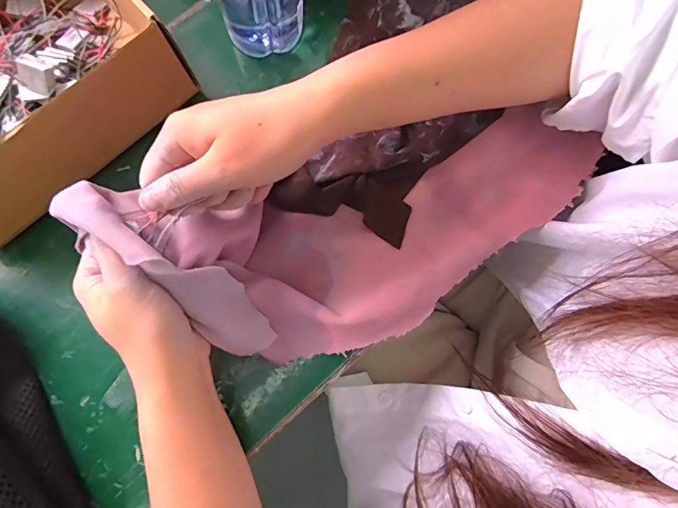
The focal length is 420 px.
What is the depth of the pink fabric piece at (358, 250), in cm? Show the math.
Edge pixels: (77, 246), (602, 154)
Real span ≈ 37.4 cm
Span in the image = √((602 − 77)² + (246 − 154)²) = 533 px
Depth = focal length × real span ÷ span in the image = 420 × 37.4 ÷ 533 = 29.5 cm
